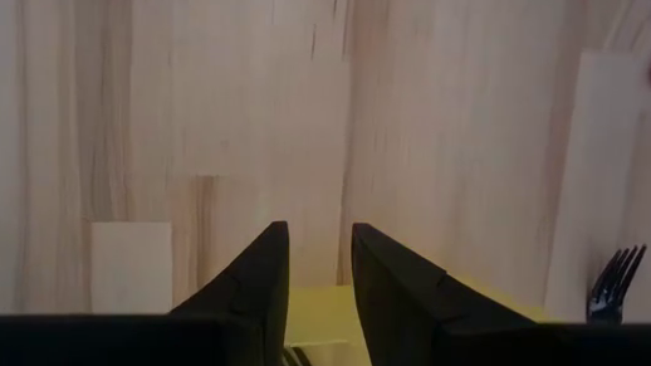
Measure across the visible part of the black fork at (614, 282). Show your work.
True span ≈ 1.9 cm
Edge pixels: (599, 278), (627, 287)
Span in the image = sqrt((627 - 599)^2 + (287 - 278)^2) = 29 px
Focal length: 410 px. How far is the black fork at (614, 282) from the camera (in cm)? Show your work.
Distance = focal length * true span / span in the image = 410 * 1.9 / 29 = 26.9 cm
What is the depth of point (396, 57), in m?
0.222
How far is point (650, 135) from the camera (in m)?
0.254
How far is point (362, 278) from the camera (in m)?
0.094
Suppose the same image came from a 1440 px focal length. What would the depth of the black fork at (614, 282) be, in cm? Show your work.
Distance = focal length * true span / span in the image = 1440 * 1.9 / 29 = 94.3 cm
